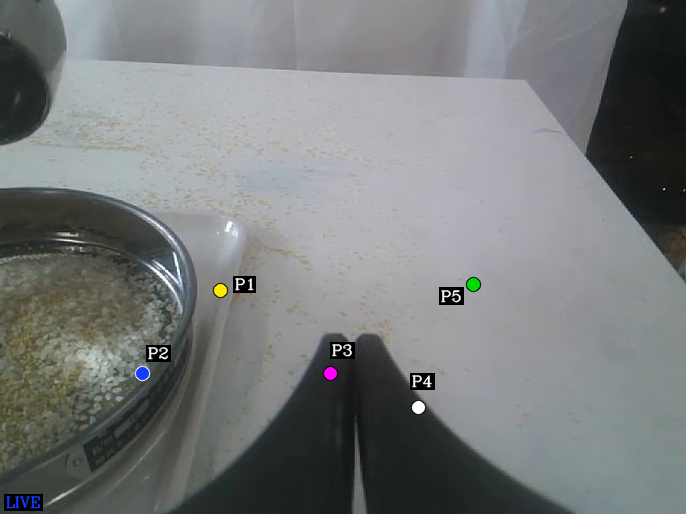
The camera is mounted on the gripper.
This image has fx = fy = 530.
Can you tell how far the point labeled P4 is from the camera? About 3.4 inches
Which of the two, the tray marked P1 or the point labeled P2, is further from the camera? The tray marked P1
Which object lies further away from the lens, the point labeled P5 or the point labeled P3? The point labeled P5
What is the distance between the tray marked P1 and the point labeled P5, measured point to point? About 6.9 inches
